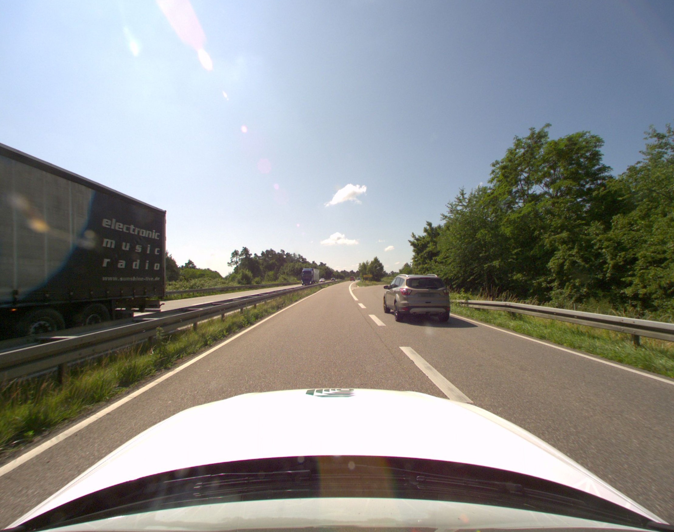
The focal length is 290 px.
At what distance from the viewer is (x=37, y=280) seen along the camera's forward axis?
18.5ft

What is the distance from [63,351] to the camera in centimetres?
370

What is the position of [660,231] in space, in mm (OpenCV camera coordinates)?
(13067, -1375, 12483)

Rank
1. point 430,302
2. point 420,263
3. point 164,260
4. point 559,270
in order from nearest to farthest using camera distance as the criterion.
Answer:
point 430,302
point 164,260
point 559,270
point 420,263

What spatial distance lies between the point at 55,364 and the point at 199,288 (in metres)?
28.5

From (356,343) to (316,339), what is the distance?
43.0 inches

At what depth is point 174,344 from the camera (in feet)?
20.7

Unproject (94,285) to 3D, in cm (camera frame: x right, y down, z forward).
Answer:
(-599, 48, 699)

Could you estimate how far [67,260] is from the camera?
20.6 ft

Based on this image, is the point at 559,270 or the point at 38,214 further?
the point at 559,270

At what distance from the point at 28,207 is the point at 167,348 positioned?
3835mm

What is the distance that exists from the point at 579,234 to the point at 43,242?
924 inches

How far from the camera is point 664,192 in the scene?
14.7 m

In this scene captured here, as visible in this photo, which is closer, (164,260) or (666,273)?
(164,260)

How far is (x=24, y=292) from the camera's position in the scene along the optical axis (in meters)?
5.32

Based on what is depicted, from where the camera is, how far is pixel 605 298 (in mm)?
15052

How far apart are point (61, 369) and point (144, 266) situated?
5.60 metres

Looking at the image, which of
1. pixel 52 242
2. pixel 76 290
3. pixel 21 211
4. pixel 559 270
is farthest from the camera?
pixel 559 270

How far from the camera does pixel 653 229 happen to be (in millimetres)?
14442

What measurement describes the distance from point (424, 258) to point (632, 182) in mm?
18809

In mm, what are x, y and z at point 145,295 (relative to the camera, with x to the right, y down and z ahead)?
(-6058, 932, 8999)

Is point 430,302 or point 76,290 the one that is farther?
point 430,302

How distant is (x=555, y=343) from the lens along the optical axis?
7.01 m
